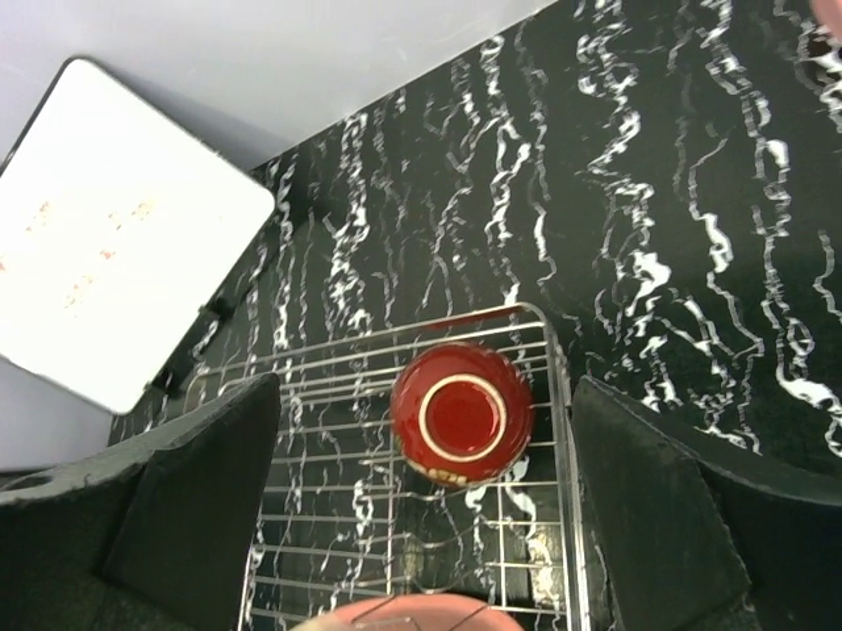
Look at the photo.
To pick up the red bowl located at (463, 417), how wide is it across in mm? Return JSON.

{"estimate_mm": 102}

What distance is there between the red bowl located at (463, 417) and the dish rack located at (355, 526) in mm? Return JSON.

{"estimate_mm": 231}

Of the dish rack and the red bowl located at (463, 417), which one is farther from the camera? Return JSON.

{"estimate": "dish rack"}

